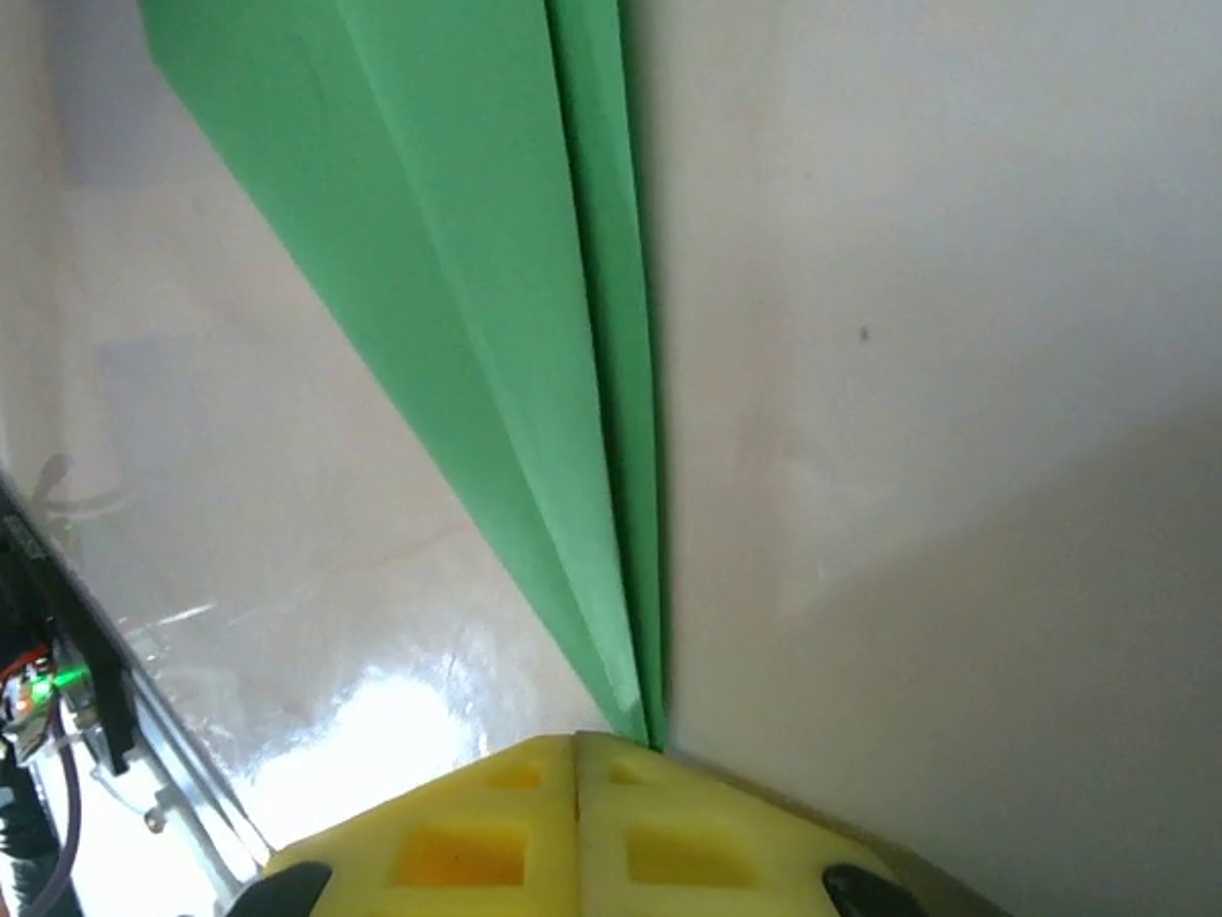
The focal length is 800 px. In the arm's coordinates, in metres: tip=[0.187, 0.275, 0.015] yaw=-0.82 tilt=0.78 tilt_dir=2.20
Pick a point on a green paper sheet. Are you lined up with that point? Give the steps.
Green paper sheet: at (428, 147)
Spot straight below the gripper: (607, 754)
Error right in the image ~ -0.020 m
Error up in the image ~ 0.068 m
Image right, in the arm's axes = (cos(yaw), sin(yaw)) = (cos(-0.82), sin(-0.82)) = (0.682, -0.731)
Image up, in the arm's axes = (-sin(yaw), cos(yaw)) = (0.731, 0.682)
Move = error right * image right + error up * image up = -0.020 * (0.682, -0.731) + 0.068 * (0.731, 0.682) = (0.036, 0.061) m
Goal = tip + move = (0.187, 0.275) + (0.036, 0.061) = (0.223, 0.336) m
Distance to move = sqrt(0.036**2 + 0.061**2) = 0.071 m
Lined up (within 0.02 m)? 0.071 >= 0.02, so no
